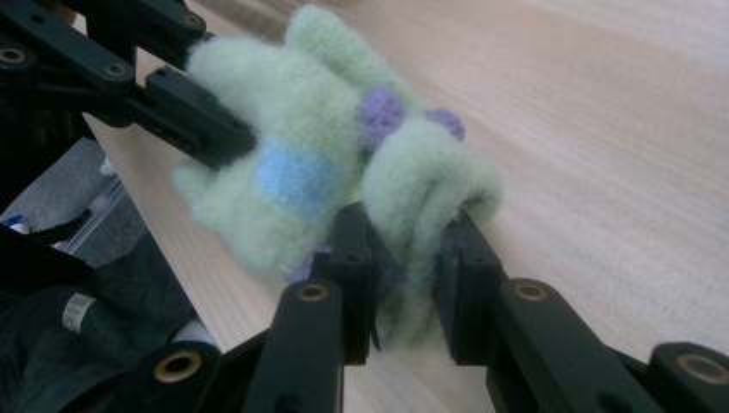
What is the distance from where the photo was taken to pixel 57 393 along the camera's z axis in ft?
0.73

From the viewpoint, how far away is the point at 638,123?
0.393 ft

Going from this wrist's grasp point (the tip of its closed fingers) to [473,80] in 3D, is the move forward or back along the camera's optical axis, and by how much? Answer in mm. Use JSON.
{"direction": "forward", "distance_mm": 36}

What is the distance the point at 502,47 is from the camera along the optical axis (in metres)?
0.15

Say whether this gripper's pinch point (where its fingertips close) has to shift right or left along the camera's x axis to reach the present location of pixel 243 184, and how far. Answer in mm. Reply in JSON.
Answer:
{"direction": "left", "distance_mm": 46}

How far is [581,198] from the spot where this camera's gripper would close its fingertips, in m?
0.06

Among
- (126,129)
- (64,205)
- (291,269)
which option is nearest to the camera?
(291,269)

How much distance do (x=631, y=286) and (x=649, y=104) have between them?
0.06 m

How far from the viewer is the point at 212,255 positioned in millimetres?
167

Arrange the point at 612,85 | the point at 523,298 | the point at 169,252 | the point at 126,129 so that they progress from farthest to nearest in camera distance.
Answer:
the point at 126,129 > the point at 169,252 > the point at 612,85 > the point at 523,298

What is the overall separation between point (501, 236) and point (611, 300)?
0.04 m

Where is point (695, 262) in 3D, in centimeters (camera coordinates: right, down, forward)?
(9.1, 1.5, 10.2)

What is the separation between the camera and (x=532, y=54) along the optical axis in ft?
0.47

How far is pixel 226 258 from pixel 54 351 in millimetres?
204

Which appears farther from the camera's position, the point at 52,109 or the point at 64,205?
the point at 64,205

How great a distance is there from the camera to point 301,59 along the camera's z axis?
11.1 centimetres

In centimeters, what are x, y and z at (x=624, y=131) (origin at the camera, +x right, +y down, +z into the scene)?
(8.5, -2.5, 12.1)

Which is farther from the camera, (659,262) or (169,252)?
(169,252)

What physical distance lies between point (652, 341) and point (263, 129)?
0.12 m

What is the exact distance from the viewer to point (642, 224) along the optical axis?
0.11 m

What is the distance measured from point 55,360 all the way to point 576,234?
0.32 m

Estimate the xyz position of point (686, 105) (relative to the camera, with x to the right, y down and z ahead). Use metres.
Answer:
(0.102, -0.032, 0.117)

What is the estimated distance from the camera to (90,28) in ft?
0.47

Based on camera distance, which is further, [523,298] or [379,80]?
[379,80]

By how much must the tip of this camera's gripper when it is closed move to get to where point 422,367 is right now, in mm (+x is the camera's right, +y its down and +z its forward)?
(10, 42, 6)

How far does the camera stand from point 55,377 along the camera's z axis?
0.775 ft

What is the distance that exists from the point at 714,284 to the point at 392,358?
0.301 feet
